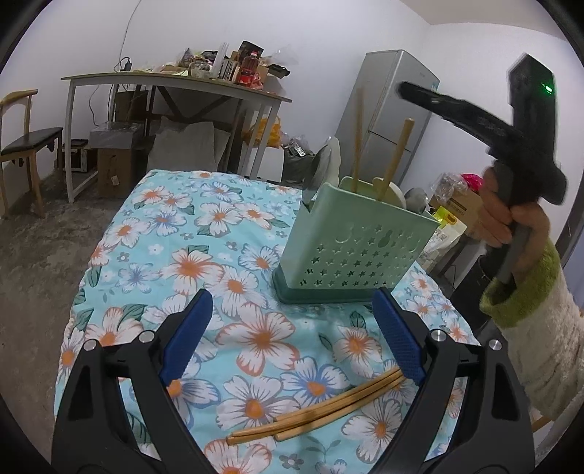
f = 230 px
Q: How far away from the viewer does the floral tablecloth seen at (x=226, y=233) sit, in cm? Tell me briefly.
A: Approximately 28.9 cm.
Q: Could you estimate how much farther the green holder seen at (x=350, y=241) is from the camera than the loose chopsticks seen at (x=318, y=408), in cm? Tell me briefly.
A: Around 8.0 cm deeper.
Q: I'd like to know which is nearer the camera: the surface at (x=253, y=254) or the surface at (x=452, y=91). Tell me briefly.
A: Closer: the surface at (x=253, y=254)
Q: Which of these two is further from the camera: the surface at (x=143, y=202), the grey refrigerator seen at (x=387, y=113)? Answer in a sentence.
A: I'd go with the grey refrigerator seen at (x=387, y=113).
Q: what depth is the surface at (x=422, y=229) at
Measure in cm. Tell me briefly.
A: Approximately 24.4 cm.
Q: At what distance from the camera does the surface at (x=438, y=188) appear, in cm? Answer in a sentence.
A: That's 138.9 cm.
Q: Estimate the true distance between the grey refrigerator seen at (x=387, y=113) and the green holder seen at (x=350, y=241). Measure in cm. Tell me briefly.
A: Looks like 191.4 cm.
